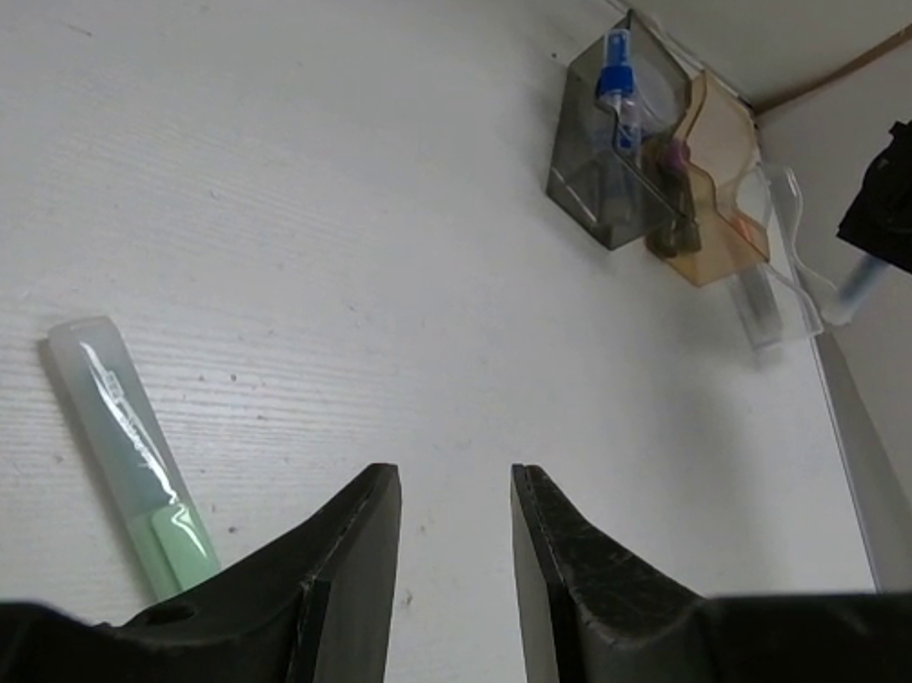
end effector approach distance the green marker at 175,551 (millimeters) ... 35
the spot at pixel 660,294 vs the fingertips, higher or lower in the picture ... higher
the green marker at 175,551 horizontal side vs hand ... left
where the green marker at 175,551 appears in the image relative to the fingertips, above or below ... below
